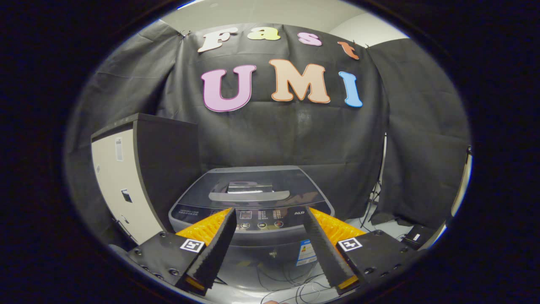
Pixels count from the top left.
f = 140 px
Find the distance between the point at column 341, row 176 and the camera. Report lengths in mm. 783 mm
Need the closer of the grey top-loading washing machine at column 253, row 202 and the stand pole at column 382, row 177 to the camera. the grey top-loading washing machine
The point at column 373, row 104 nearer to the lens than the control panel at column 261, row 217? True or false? false
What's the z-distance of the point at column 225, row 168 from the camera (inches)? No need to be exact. 22 in
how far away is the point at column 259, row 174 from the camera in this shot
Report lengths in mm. 493 mm
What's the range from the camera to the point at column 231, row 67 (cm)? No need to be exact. 59 cm
